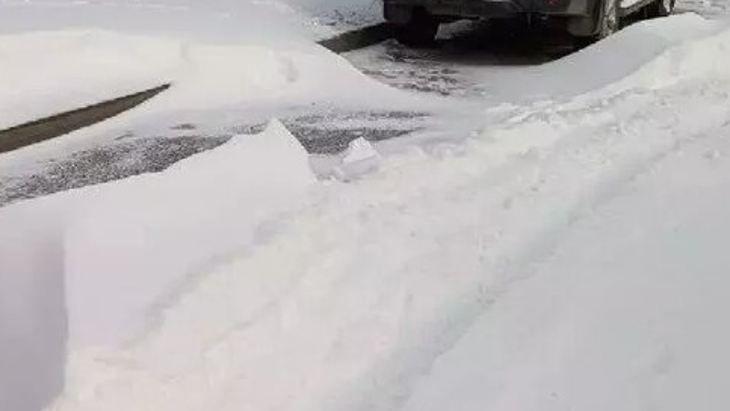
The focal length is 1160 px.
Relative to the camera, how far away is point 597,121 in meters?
7.41

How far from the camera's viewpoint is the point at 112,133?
24.5ft

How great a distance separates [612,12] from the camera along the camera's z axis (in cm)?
1058

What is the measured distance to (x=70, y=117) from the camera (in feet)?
24.8

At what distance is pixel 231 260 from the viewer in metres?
4.50

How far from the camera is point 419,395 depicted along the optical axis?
3.92 meters

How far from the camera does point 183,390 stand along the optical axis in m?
3.73

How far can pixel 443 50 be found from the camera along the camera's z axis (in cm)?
1079

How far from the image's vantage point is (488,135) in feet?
22.6
